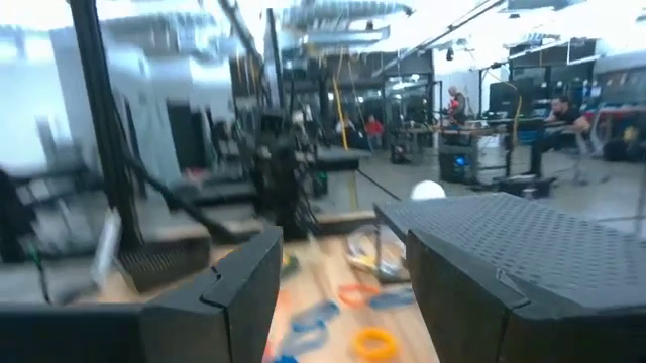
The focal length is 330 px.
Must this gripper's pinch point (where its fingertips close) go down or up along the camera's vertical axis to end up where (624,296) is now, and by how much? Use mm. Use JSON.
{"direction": "down", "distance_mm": 56}

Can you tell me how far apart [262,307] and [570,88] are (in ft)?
17.738

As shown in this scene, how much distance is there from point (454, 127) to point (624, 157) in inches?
83.99

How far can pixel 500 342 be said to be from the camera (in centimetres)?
6.0

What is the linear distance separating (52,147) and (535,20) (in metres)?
5.436

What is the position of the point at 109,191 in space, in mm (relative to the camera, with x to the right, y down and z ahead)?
(-454, 17, 695)

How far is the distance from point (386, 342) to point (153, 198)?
68.4 centimetres

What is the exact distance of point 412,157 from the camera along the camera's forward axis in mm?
4676

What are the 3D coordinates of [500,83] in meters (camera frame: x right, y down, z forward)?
(2.408, -1.343, 4.358)

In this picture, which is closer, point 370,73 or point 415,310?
point 415,310

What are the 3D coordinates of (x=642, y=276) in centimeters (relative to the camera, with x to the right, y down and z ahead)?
(23.4, 6.8, 23.6)

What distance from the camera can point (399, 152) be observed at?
184.21 inches

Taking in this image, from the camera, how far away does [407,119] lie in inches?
182.24

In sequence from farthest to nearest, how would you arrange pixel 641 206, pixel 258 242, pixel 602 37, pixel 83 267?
pixel 602 37 → pixel 641 206 → pixel 83 267 → pixel 258 242

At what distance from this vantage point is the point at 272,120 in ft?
2.047

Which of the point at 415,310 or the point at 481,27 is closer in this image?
the point at 415,310

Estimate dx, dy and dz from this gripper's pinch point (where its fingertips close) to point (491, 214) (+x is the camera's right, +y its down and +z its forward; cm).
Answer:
(19.7, 2.0, 28.7)

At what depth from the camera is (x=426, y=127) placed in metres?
4.600

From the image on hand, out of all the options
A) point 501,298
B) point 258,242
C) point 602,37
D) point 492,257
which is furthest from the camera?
point 602,37

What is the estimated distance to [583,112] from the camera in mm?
4210

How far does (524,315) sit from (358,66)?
15.974 feet

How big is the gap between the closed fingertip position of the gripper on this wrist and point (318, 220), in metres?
0.684

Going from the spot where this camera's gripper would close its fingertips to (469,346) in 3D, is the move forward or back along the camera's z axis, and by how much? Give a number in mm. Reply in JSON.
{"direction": "back", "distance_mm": 39}

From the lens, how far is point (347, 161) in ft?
4.091

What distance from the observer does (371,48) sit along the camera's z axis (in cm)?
454.2

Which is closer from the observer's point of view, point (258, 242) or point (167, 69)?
point (258, 242)

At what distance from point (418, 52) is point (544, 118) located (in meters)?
1.885
